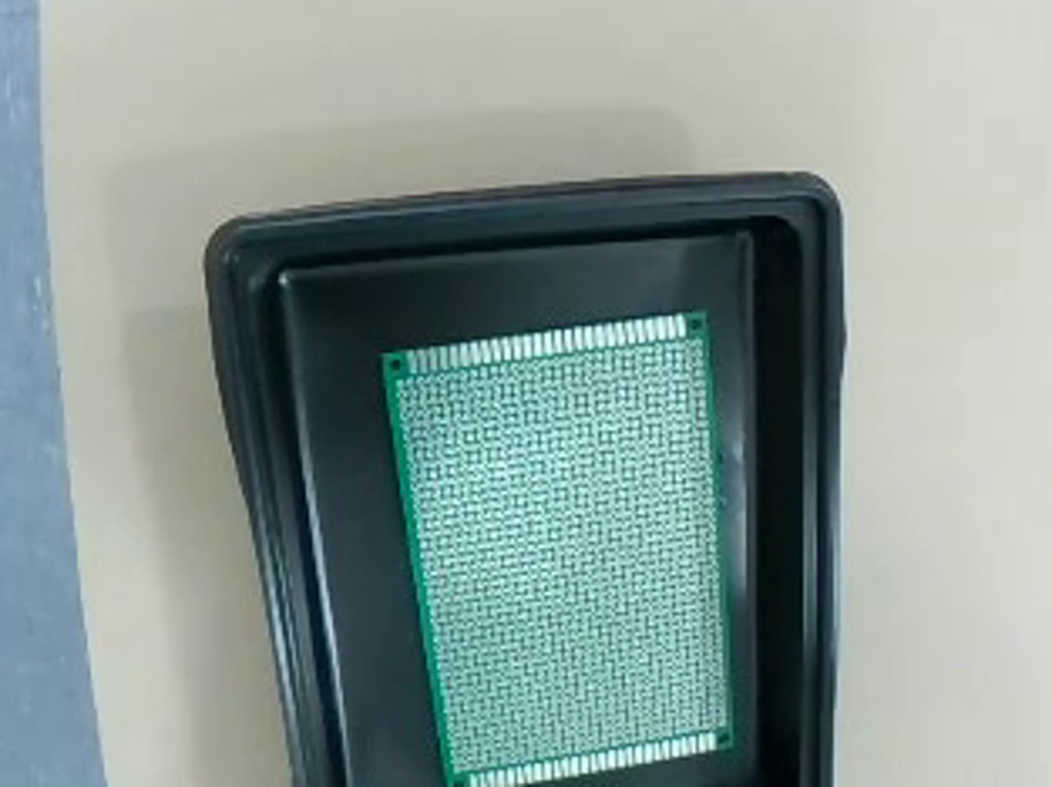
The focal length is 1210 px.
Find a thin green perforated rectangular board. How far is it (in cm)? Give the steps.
Location: (556, 448)
Edge pixels: (414, 576), (720, 534)
Span in pixels = sqrt((720 - 414)**2 + (576 - 534)**2) = 309 px
Actual span ~ 7.8 cm
Depth = focal length * actual span / span in pixels = 1210 * 7.8 / 309 = 30.5 cm
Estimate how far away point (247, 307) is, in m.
0.246
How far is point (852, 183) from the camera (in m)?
0.282
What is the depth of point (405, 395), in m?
0.283
